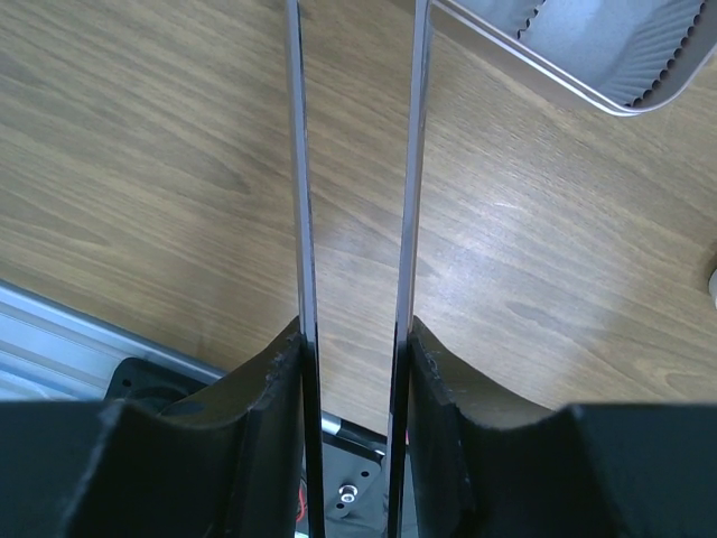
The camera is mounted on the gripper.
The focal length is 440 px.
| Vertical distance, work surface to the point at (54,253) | 0cm. |
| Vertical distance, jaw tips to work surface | 12cm. |
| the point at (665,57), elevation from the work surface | 3cm. |
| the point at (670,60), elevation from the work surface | 3cm. |
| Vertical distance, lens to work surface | 24cm. |
